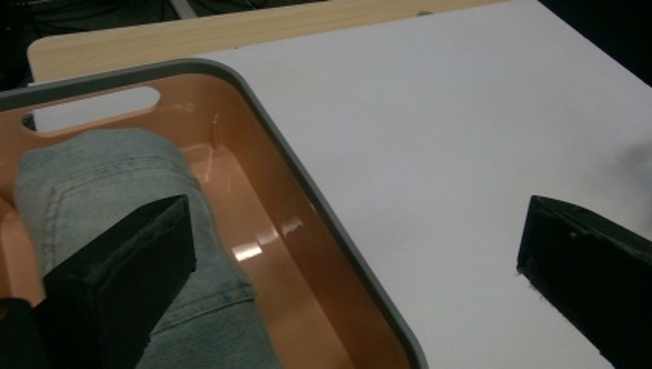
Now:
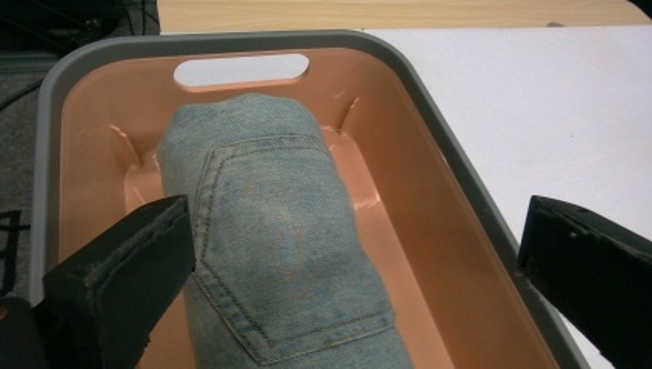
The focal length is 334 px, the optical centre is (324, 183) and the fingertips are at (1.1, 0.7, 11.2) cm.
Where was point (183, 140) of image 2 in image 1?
[29, 182]
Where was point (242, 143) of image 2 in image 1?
[80, 175]
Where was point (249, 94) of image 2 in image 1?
[89, 131]
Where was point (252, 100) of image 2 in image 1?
[91, 136]
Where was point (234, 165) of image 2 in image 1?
[73, 195]
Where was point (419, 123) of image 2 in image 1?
[259, 128]
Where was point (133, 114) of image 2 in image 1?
out of view
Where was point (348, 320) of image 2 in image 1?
[186, 303]
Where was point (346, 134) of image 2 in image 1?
[223, 147]
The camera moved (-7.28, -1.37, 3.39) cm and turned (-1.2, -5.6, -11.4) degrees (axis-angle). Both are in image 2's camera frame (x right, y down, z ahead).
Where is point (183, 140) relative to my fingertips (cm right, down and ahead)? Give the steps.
In image 1: (29, 182)
Lens distortion: small
With the camera's turn undone = (29, 182) rotated by (1.2, 5.6, 11.4) degrees = (88, 124)
Shift in x = 88 - 183 = -95 px
Pixels from centre = 88 - 324 = -236 px
Depth = (focal length * move right - pixels from centre * move ahead) / shift = (334 * (-7.28) - (-236) * 3.39) / (-95) = (-2431.52 - (-800.04)) / (-95) = -1631.48 / (-95) = 17.2 cm
Right of the camera = (x - centre x) * depth / focal length = (183 - 324) * 17.2 / 334 = -7.3 cm
Down from the camera = (y - centre y) * depth / focal length = (140 - 183) * 17.2 / 334 = -2.2 cm
Offset = (right, down, depth) - fingertips = (-7.3, -2.2, 17.2) - (1.1, 0.7, 11.2) = (-8.4, -2.9, 6.0) cm
Between the fingers? no
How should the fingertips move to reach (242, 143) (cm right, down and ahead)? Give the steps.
In image 1: (80, 175)
Lens distortion: small
With the camera's turn undone = (80, 175) rotated by (1.2, 5.6, 11.4) degrees = (133, 127)
Shift in x = 133 - 242 = -109 px
Pixels from centre = 133 - 324 = -191 px
Depth = (focal length * move right - pixels from centre * move ahead) / shift = (334 * (-7.28) - (-191) * 3.39) / (-109) = (-2431.52 - (-647.49)) / (-109) = -1784.03 / (-109) = 16.4 cm
Right of the camera = (x - centre x) * depth / focal length = (242 - 324) * 16.4 / 334 = -4.0 cm
Down from the camera = (y - centre y) * depth / focal length = (143 - 183) * 16.4 / 334 = -2.0 cm
Offset = (right, down, depth) - fingertips = (-4.0, -2.0, 16.4) - (1.1, 0.7, 11.2) = (-5.1, -2.7, 5.2) cm
Between the fingers? no
